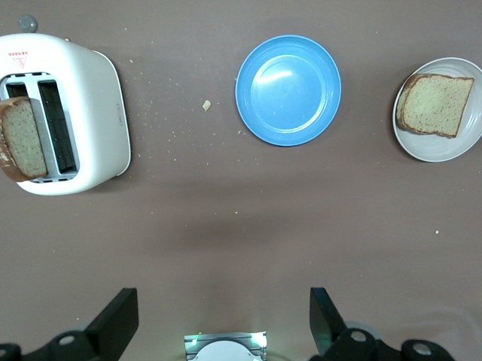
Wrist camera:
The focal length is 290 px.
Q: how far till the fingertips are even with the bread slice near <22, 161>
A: approx. 0.212 meters
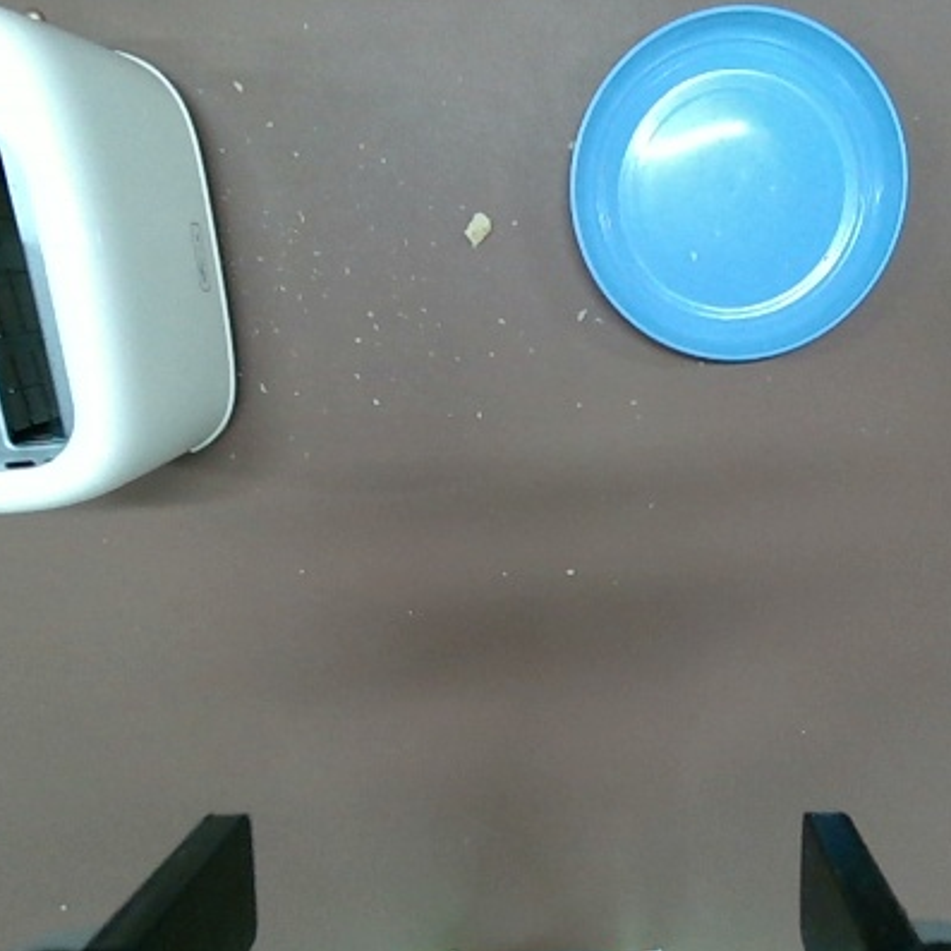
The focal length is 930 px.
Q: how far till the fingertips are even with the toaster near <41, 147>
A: approx. 0.243 meters
